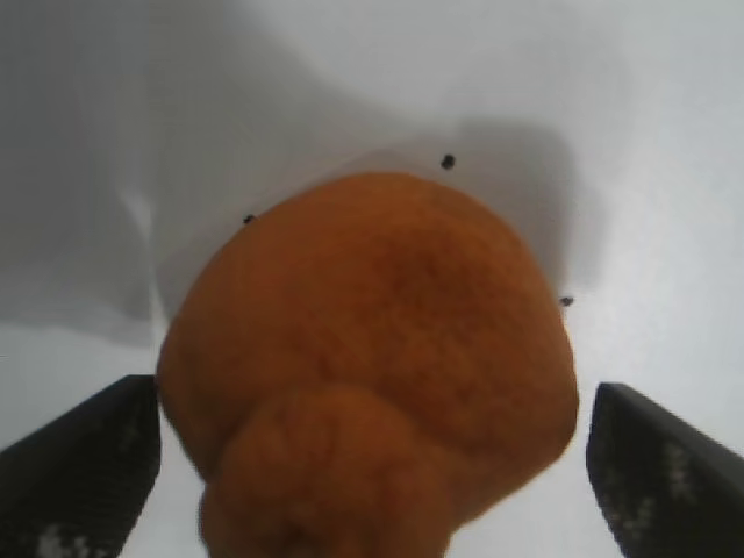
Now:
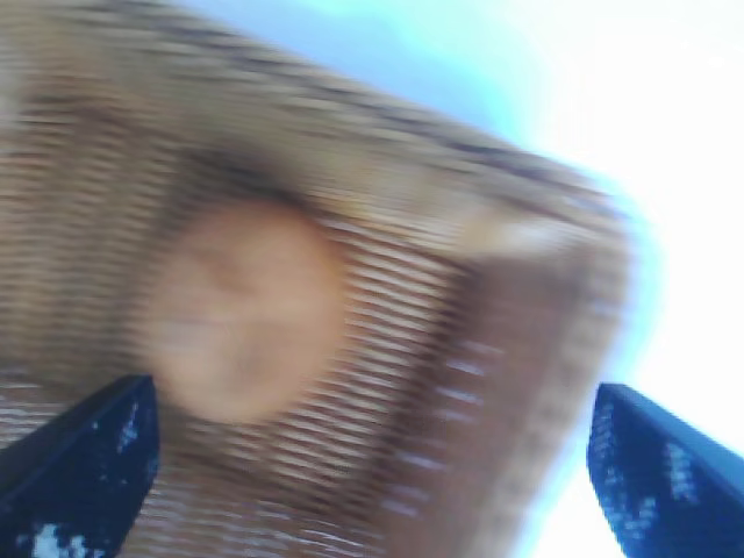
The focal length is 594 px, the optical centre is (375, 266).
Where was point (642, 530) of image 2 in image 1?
on the gripper
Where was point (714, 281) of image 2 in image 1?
out of view
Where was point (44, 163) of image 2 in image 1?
out of view
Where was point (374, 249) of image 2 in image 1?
out of view
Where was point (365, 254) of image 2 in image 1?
out of view
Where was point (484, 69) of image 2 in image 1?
out of view
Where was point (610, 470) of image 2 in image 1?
on the gripper
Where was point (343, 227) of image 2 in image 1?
out of view
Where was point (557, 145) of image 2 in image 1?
out of view
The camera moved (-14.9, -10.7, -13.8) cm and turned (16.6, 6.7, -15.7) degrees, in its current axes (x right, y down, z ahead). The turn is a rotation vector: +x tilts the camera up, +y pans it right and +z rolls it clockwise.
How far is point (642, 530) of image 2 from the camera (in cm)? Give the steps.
In image 1: it moves with the camera, so can't triangulate
Depth by eye ≈ 10.3 cm
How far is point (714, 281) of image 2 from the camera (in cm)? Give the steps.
In image 1: out of view, so can't triangulate
Depth by eye ≈ 26.3 cm
